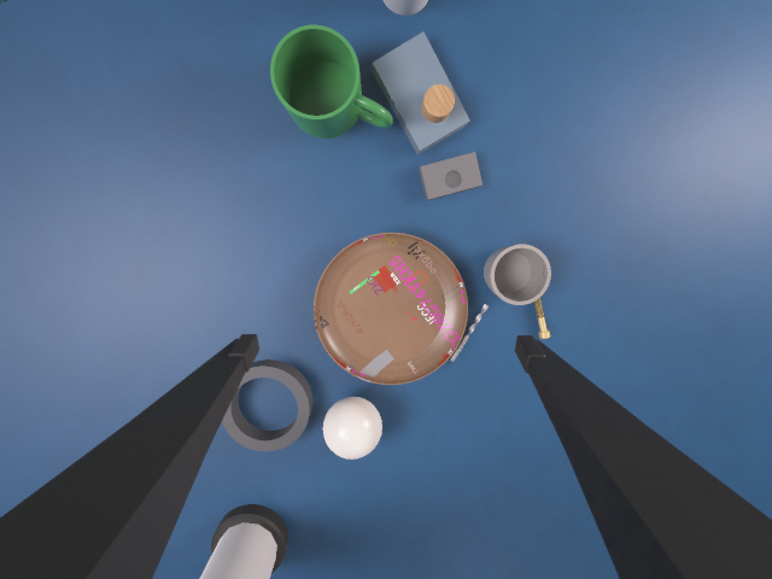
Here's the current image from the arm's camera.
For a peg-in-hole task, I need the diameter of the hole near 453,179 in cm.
1.8

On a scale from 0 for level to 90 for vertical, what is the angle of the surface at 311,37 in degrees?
90

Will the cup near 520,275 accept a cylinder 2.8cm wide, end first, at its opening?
Yep

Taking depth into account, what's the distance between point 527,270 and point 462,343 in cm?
11.2

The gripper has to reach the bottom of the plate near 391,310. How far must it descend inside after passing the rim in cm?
1.8

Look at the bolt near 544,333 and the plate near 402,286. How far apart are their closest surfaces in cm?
8.2

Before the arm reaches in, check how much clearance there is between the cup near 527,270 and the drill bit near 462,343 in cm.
1.7

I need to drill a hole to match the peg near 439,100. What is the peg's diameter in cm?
3.1

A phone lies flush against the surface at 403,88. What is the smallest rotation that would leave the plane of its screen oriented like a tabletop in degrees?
0

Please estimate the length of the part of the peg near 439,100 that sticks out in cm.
2.1

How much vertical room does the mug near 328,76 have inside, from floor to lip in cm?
6.6

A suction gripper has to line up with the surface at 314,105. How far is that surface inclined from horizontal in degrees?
0

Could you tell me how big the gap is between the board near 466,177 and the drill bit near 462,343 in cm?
13.2

